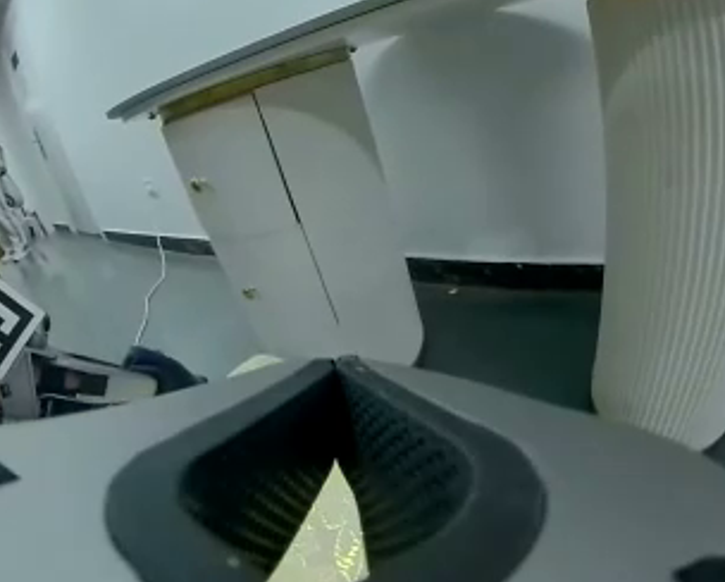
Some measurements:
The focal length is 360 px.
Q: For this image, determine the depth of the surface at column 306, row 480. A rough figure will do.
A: Estimated at 11 cm.
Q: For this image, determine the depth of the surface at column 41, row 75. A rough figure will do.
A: Estimated at 172 cm.
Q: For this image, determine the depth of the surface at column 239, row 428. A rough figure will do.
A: Estimated at 8 cm.
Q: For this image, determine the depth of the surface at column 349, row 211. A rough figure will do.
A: Estimated at 62 cm.
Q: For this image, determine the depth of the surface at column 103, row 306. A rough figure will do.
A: Estimated at 168 cm.
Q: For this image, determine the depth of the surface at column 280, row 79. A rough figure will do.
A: Estimated at 46 cm.
